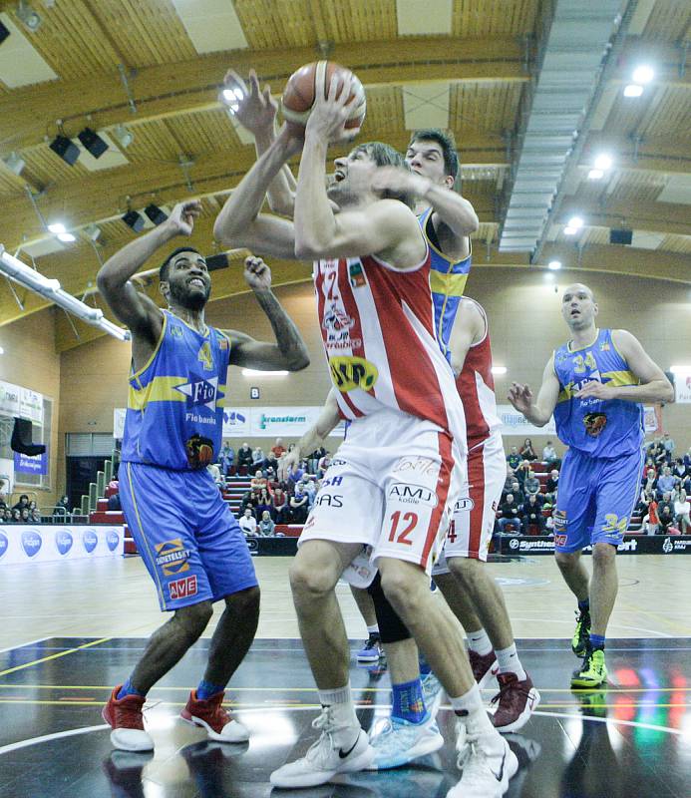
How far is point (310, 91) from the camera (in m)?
3.004
